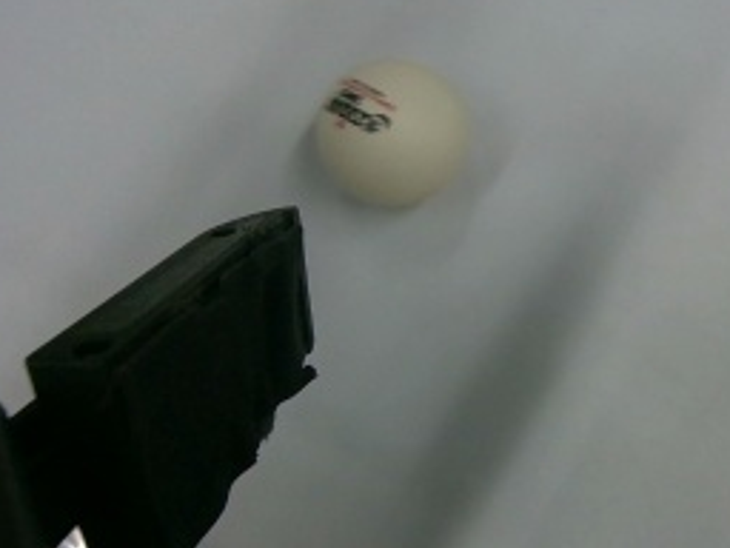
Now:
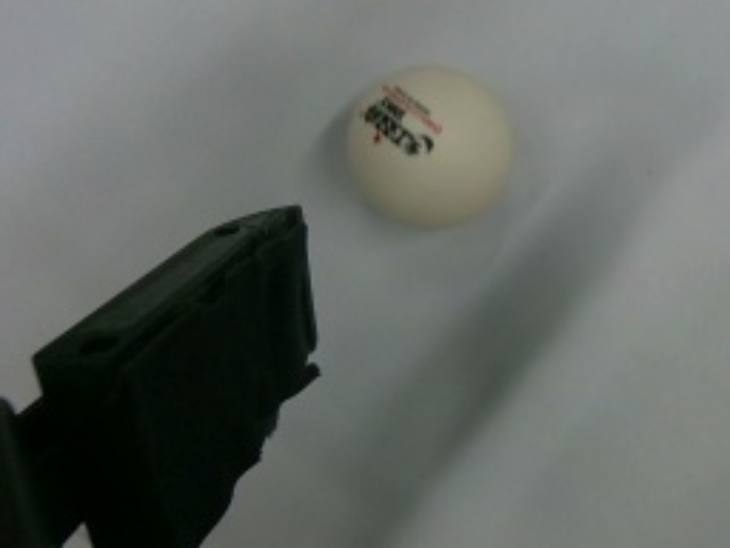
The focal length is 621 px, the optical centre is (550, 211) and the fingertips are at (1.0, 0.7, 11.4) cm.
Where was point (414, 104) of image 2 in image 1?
[370, 89]
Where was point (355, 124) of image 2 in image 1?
[320, 116]
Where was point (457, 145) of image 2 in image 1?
[412, 123]
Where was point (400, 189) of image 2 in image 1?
[362, 167]
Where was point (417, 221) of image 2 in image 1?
[380, 198]
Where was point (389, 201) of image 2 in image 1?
[352, 179]
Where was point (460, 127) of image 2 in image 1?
[415, 108]
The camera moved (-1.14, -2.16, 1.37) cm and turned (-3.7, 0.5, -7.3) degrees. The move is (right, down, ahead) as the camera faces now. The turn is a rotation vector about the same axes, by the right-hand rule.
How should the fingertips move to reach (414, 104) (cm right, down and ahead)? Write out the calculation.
Match in image 1: (370, 89)
Lens distortion: small
Corrected for the turn = (370, 89) rotated by (3.7, -0.5, 7.3) degrees = (381, 24)
Shift in y = 24 - 104 = -80 px
Pixels from centre = 24 - 211 = -187 px
Depth = (focal length * move down - pixels from centre * move ahead) / shift = (621 * (-2.16) - (-187) * 1.37) / (-80) = (-1341.36 - (-256.19)) / (-80) = -1085.17 / (-80) = 13.6 cm
Right of the camera = (x - centre x) * depth / focal length = (414 - 550) * 13.6 / 621 = -3.0 cm
Down from the camera = (y - centre y) * depth / focal length = (104 - 211) * 13.6 / 621 = -2.3 cm
Offset = (right, down, depth) - fingertips = (-3.0, -2.3, 13.6) - (1.0, 0.7, 11.4) = (-4.0, -3.0, 2.2) cm
Is that point where the fingertips would close? no
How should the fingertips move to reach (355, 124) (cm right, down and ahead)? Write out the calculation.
Match in image 1: (320, 116)
Lens distortion: small
Corrected for the turn = (320, 116) rotated by (3.7, -0.5, 7.3) degrees = (327, 45)
Shift in y = 45 - 124 = -79 px
Pixels from centre = 45 - 211 = -166 px
Depth = (focal length * move down - pixels from centre * move ahead) / shift = (621 * (-2.16) - (-166) * 1.37) / (-79) = (-1341.36 - (-227.42)) / (-79) = -1113.94 / (-79) = 14.1 cm
Right of the camera = (x - centre x) * depth / focal length = (355 - 550) * 14.1 / 621 = -4.4 cm
Down from the camera = (y - centre y) * depth / focal length = (124 - 211) * 14.1 / 621 = -2.0 cm
Offset = (right, down, depth) - fingertips = (-4.4, -2.0, 14.1) - (1.0, 0.7, 11.4) = (-5.4, -2.7, 2.7) cm
Is that point where the fingertips would close? no
